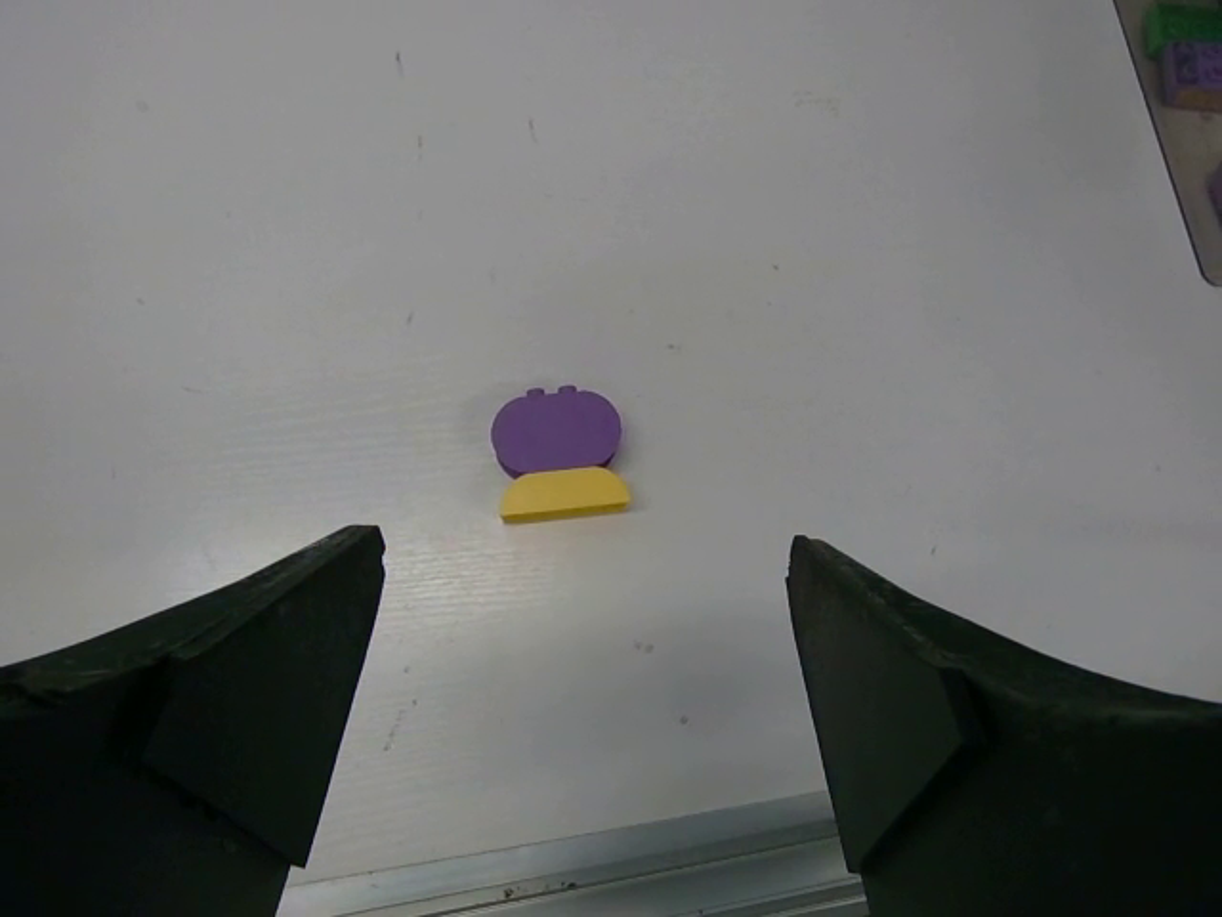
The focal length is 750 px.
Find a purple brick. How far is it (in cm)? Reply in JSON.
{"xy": [1190, 62], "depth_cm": 47.1}
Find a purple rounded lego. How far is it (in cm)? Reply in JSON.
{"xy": [558, 430], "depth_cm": 36.5}
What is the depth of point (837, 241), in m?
0.433
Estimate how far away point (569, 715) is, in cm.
36.9
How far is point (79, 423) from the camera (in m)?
0.375
